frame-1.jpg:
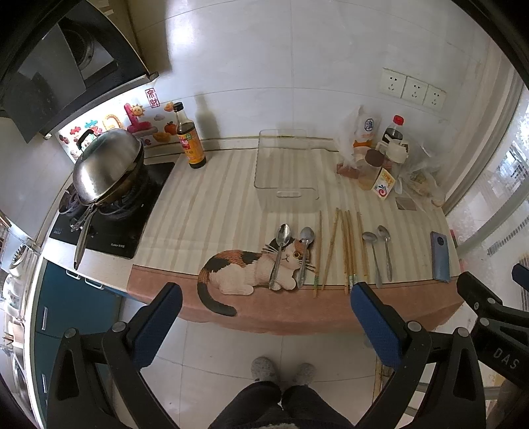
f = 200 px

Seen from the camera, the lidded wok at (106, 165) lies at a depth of 0.43 m.
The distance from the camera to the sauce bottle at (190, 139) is 0.56 m.
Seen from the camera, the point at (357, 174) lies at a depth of 0.58 m.
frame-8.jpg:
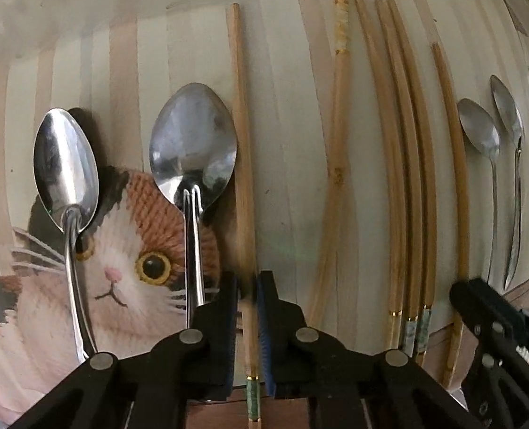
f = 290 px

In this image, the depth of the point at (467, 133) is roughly 0.14 m.
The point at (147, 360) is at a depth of 0.06 m.
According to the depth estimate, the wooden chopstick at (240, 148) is 0.12 m from the camera.
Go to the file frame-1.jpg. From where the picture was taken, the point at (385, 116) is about 0.52 m away.
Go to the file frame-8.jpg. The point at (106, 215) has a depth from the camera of 0.12 m.
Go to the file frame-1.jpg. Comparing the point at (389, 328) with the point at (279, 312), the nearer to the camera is the point at (389, 328).
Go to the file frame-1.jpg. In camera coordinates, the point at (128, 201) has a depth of 0.55 m.
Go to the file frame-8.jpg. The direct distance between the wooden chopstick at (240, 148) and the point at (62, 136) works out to 0.08 m.
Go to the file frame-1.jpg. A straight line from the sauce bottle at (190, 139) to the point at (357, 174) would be 0.54 m long.
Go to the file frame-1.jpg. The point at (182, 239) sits 0.52 m from the camera.
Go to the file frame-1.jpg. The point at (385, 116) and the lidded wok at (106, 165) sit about 0.88 m from each other.
